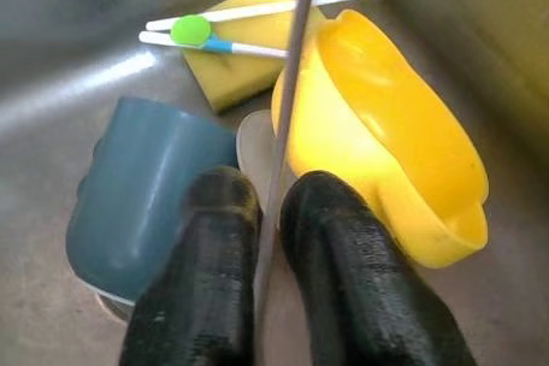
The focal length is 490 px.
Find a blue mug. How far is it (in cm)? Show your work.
Pixel: (153, 149)
Opposite edges: (97, 289), (187, 113)
Apparent span = √((187 − 97)² + (289 − 113)²) = 198 px
Physical span ≈ 9.7 cm
Depth = focal length × physical span / apparent span = 490 × 9.7 / 198 = 24.0 cm
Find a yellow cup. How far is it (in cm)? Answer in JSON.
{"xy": [359, 143], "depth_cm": 17.9}
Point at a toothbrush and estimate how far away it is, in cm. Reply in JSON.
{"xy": [276, 6], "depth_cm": 31.2}
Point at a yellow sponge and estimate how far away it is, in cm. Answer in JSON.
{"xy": [230, 78], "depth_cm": 30.9}
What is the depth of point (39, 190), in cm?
32.1
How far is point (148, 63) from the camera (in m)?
0.331
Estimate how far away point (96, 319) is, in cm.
27.3
